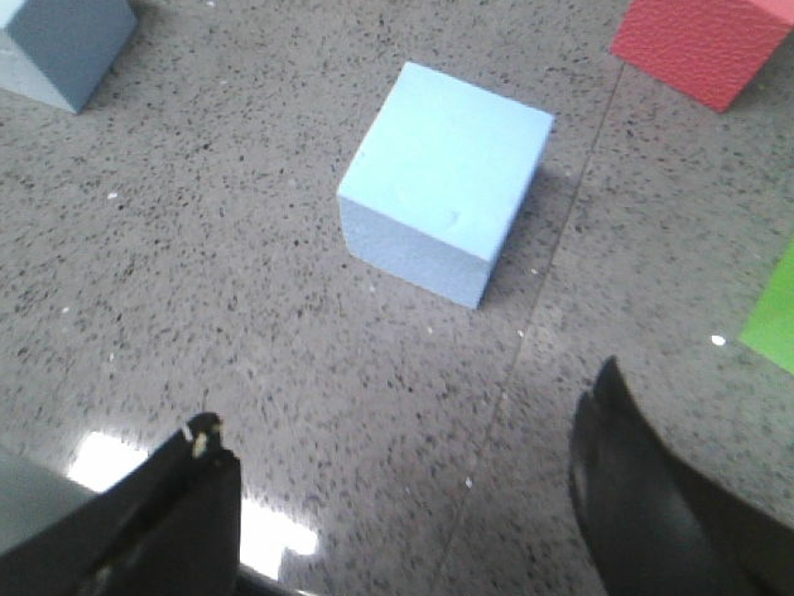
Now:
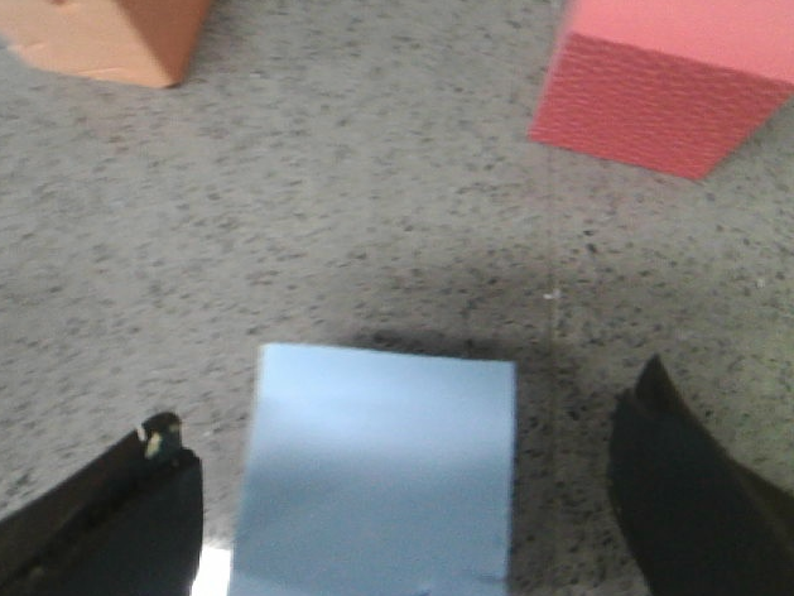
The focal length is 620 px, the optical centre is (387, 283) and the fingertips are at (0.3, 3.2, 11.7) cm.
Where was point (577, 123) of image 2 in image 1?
[645, 39]
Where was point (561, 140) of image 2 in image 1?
[632, 56]
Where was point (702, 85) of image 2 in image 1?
[732, 14]
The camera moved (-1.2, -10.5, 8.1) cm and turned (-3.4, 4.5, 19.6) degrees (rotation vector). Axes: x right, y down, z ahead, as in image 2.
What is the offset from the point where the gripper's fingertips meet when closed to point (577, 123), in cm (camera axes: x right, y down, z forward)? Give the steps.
Same point in image 1: (645, 39)
Lens distortion: small
Without the rotation = (645, 39) rotated by (3.4, -4.5, -19.6) degrees = (495, -63)
Disparity in y = -63 - 123 = -186 px
Pixels from centre = -63 - 283 = -346 px
Depth = (focal length × move down - pixels from centre × move ahead) / disparity = (620 × (-10.5) - (-346) × 8.1) / (-186) = (-6510 - (-2802.6)) / (-186) = -3707.4 / (-186) = 19.9 cm
Right of the camera = (x - centre x) × depth / focal length = (577 - 387) × 19.9 / 620 = 6.1 cm
Down from the camera = (y - centre y) × depth / focal length = (123 - 283) × 19.9 / 620 = -5.1 cm
From the fingertips = (right, down, depth) - fingertips = (6.1, -5.1, 19.9) - (0.3, 3.2, 11.7) = (5.8, -8.3, 8.2) cm
Between the fingers? no
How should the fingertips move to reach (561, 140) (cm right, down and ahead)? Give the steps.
Same point in image 1: (632, 56)
Lens distortion: small
Without the rotation = (632, 56) rotated by (3.4, -4.5, -19.6) degrees = (488, -42)
Disparity in y = -42 - 140 = -182 px
Pixels from centre = -42 - 283 = -325 px
Depth = (focal length × move down - pixels from centre × move ahead) / disparity = (620 × (-10.5) - (-325) × 8.1) / (-182) = (-6510 - (-2632.5)) / (-182) = -3877.5 / (-182) = 21.3 cm
Right of the camera = (x - centre x) × depth / focal length = (561 - 387) × 21.3 / 620 = 6.0 cm
Down from the camera = (y - centre y) × depth / focal length = (140 - 283) × 21.3 / 620 = -4.9 cm
From the fingertips = (right, down, depth) - fingertips = (6.0, -4.9, 21.3) - (0.3, 3.2, 11.7) = (5.7, -8.1, 9.6) cm
Between the fingers? no
